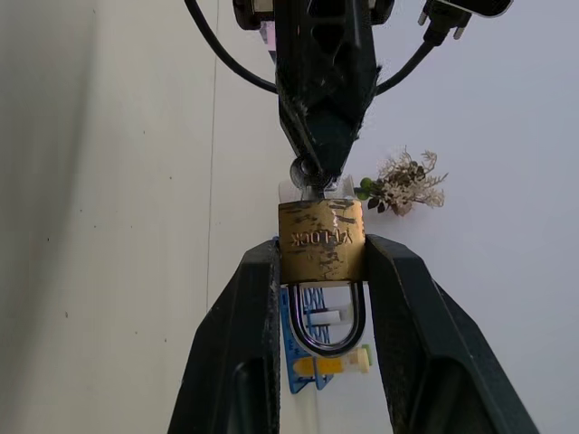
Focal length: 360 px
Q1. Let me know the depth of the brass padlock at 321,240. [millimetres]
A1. 98 millimetres.

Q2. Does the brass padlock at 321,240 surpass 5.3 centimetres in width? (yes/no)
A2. No.

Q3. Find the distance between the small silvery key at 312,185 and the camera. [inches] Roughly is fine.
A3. 4 inches.

